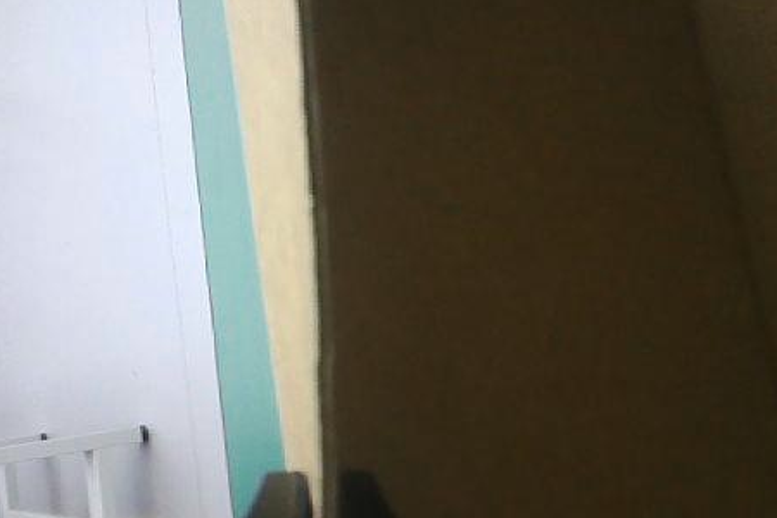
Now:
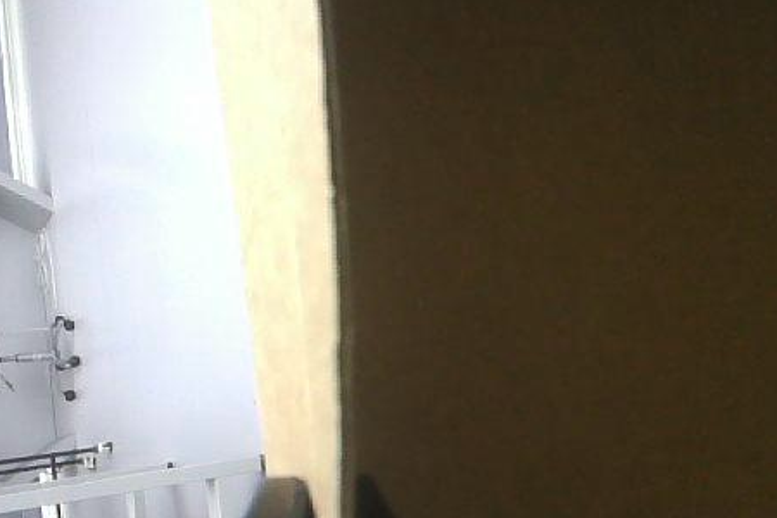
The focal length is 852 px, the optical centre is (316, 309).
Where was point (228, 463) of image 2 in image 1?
[108, 434]
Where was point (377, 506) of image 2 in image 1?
on the gripper
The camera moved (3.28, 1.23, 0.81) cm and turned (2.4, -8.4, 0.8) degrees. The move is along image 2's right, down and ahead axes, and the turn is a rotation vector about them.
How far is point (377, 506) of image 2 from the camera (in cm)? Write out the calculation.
Match in image 1: it moves with the camera, so can't triangulate
Depth ≈ 10.4 cm
